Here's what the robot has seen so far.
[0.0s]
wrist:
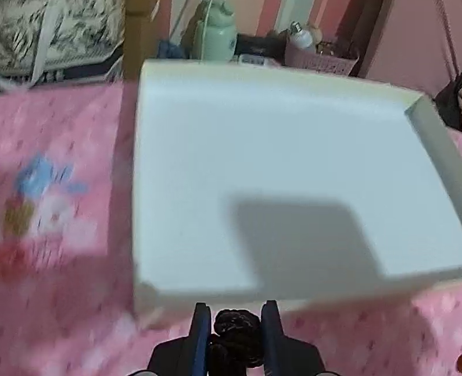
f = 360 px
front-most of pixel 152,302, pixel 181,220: pixel 152,302
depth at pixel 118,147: 29cm
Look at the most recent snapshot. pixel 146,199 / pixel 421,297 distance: 23cm
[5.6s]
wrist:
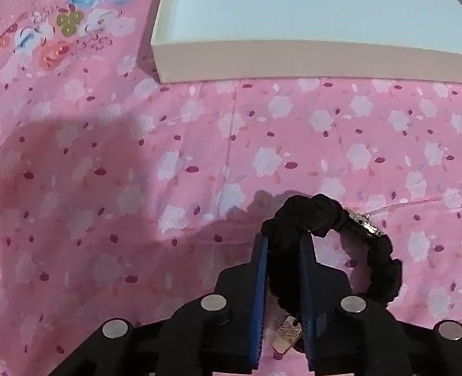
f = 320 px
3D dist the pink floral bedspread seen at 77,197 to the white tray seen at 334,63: 17cm
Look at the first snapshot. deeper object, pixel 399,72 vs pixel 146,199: pixel 399,72
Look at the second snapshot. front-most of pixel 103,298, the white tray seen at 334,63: pixel 103,298
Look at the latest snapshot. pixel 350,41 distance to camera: 16cm
